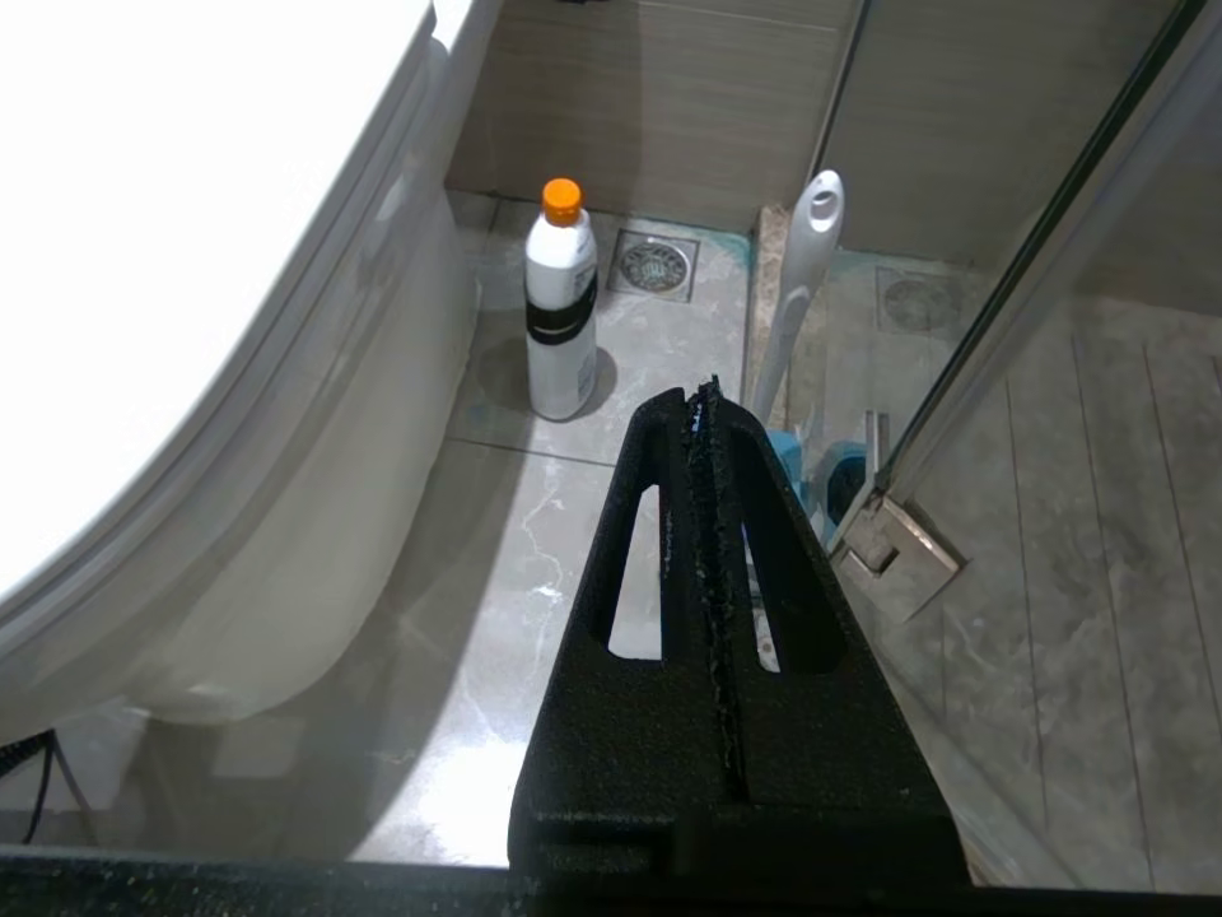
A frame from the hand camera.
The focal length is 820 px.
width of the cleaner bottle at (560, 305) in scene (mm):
63
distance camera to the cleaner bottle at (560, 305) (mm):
700
